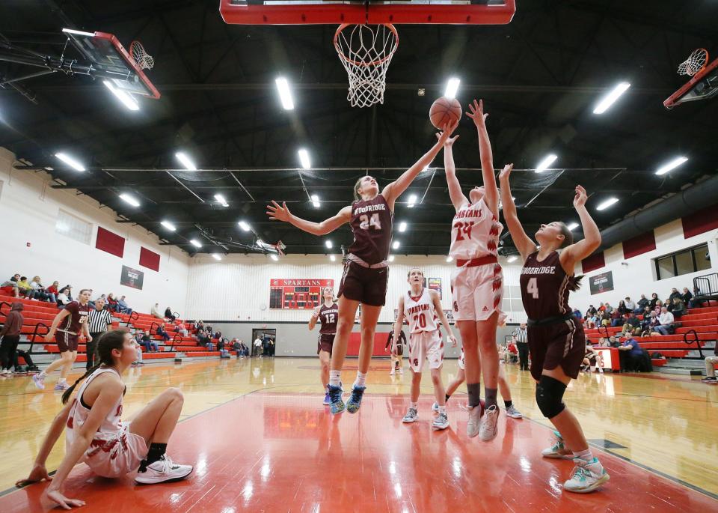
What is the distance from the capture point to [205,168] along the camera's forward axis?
1609 centimetres

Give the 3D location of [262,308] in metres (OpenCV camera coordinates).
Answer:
(-7.21, 3.84, 29.58)

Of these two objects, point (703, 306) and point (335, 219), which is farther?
point (703, 306)

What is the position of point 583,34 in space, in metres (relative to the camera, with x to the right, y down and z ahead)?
(6.28, -6.23, 11.13)

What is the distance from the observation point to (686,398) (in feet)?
26.1

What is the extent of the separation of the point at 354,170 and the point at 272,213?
473 inches

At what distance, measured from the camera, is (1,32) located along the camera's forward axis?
9961 mm

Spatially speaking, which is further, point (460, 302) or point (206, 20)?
point (206, 20)

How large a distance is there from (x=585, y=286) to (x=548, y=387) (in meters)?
26.9

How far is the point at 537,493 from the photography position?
2762 millimetres

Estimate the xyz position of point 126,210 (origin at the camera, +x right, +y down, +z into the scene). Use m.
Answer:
(-12.69, -2.48, 21.62)

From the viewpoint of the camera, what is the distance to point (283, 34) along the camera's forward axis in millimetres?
11656

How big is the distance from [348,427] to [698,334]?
15.9 m

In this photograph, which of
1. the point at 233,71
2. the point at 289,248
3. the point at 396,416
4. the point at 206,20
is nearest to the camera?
the point at 396,416

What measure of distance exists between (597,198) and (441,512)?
64.2 feet

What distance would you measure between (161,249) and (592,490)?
28.5m

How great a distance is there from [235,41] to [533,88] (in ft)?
28.5

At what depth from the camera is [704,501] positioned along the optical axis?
8.40ft

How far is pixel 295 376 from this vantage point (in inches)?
524

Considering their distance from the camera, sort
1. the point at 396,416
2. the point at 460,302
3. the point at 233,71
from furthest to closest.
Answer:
the point at 233,71, the point at 396,416, the point at 460,302

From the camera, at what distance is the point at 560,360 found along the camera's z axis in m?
3.08

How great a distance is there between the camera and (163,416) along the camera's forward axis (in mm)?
3045
